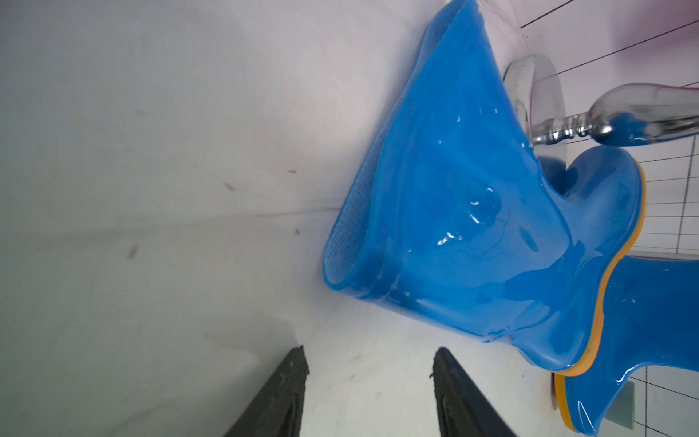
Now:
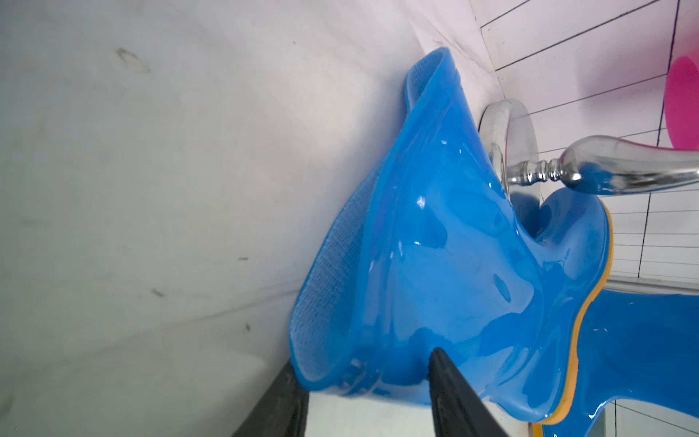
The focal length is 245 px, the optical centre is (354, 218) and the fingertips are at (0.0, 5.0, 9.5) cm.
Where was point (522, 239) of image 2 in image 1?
[547, 192]
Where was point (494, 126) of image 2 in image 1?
[519, 82]
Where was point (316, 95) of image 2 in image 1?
[349, 35]
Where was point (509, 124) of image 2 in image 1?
[534, 83]
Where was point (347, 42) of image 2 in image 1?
out of view
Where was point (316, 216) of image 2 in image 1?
[351, 145]
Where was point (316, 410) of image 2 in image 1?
[353, 316]
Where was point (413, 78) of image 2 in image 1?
[436, 22]
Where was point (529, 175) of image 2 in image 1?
[556, 133]
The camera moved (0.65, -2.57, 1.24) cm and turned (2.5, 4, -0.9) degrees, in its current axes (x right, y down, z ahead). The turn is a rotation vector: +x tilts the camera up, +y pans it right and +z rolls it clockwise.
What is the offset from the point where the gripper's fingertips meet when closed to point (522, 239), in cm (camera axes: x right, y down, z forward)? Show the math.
Same point in image 1: (547, 192)
Lens distortion: small
With the camera's turn undone = (547, 192) rotated by (-2.5, -4, 0.9) degrees = (520, 207)
Shift in y = 207 - 239 = -32 px
Pixels from centre = 207 - 218 = -11 px
Depth = (focal length · move down - pixels from centre · move ahead) / shift = (245 · (-2.57) - (-11) · 1.24) / (-32) = (-629.65 - (-13.64)) / (-32) = -616.01 / (-32) = 19.3 cm
Right of the camera = (x - centre x) · depth / focal length = (522 - 354) · 19.3 / 245 = 13.2 cm
Down from the camera = (y - centre y) · depth / focal length = (239 - 218) · 19.3 / 245 = 1.7 cm
Offset = (right, down, depth) - fingertips = (13.2, 1.7, 19.3) - (0.0, 5.0, 9.5) = (13.2, -3.3, 9.8) cm
If I closed now, would that point be between the fingertips? no
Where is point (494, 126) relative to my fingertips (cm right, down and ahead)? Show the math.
Same point in image 1: (519, 82)
Lens distortion: small, but non-square pixels can throw off triangulation
Depth ≈ 23.0 cm
Right of the camera ≈ 13.2 cm
Down from the camera ≈ -8.1 cm
Offset = (right, down, depth) - fingertips = (13.2, -8.1, 23.0) - (0.0, 5.0, 9.5) = (13.2, -13.1, 13.5) cm
If I closed now, would that point be between the fingertips? no
